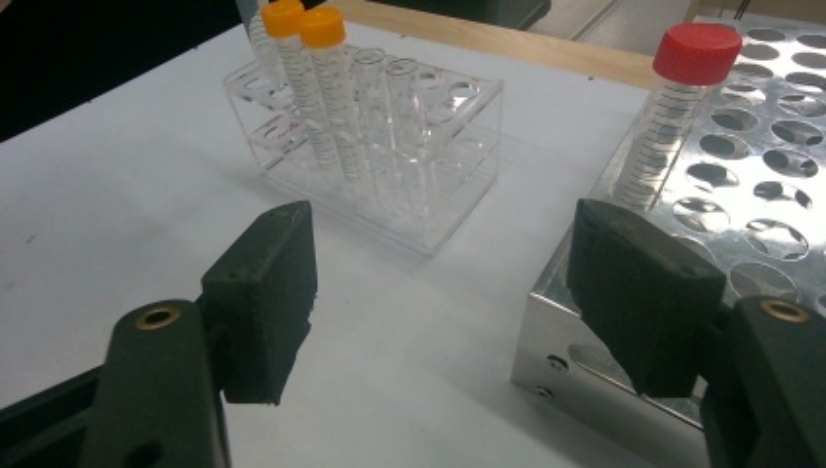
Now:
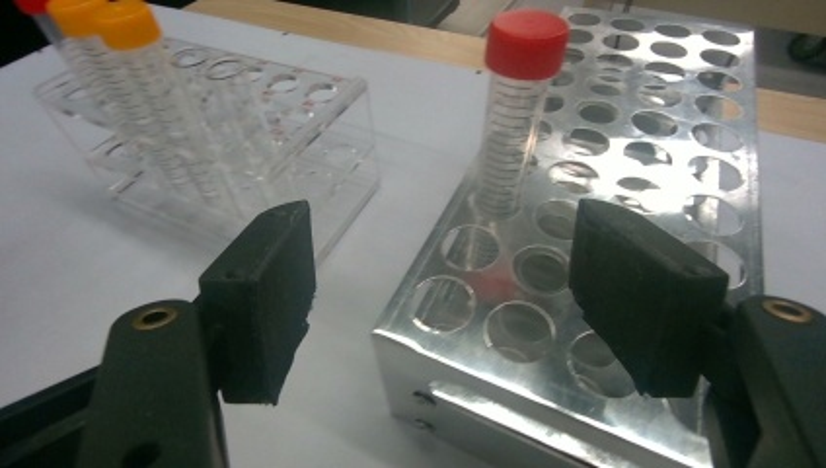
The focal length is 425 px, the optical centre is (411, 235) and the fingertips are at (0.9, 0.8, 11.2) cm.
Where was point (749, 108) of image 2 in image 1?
out of view
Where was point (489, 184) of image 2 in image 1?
[634, 178]
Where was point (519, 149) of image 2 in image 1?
[670, 147]
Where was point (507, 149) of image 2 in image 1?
[658, 146]
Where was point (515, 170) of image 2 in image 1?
[661, 167]
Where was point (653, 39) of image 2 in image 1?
[795, 50]
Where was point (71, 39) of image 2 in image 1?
[272, 39]
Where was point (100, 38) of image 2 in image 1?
[298, 38]
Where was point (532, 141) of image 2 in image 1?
[681, 141]
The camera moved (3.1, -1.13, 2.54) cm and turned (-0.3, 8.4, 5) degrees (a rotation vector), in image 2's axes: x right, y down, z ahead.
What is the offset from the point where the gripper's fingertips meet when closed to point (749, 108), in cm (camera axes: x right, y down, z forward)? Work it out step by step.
In image 1: out of view, so can't triangulate
Estimated depth: about 18.2 cm
Right of the camera = (x - centre x) * depth / focal length = (749 - 411) * 18.2 / 425 = 14.5 cm
Down from the camera = (y - centre y) * depth / focal length = (108 - 235) * 18.2 / 425 = -5.4 cm
From the fingertips = (right, down, depth) - fingertips = (14.5, -5.4, 18.2) - (0.9, 0.8, 11.2) = (13.6, -6.2, 7.0) cm
Would the fingertips close on that exact spot? no
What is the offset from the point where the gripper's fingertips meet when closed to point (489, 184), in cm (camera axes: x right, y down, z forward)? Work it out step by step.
In image 1: (634, 178)
Lens distortion: small
With the camera's turn undone = (634, 178) rotated by (0.3, -8.4, -5) degrees = (555, 164)
Shift in x = 555 - 489 = 66 px
Pixels from centre = 555 - 411 = 144 px
Depth = (focal length * move right - pixels from centre * move ahead) / shift = (425 * 3.1 - 144 * 2.54) / 66 = (1317.5 - 365.76) / 66 = 951.74 / 66 = 14.4 cm
Right of the camera = (x - centre x) * depth / focal length = (489 - 411) * 14.4 / 425 = 2.6 cm
Down from the camera = (y - centre y) * depth / focal length = (184 - 235) * 14.4 / 425 = -1.7 cm
From the fingertips = (right, down, depth) - fingertips = (2.6, -1.7, 14.4) - (0.9, 0.8, 11.2) = (1.7, -2.5, 3.2) cm
Would the fingertips close on that exact spot? no
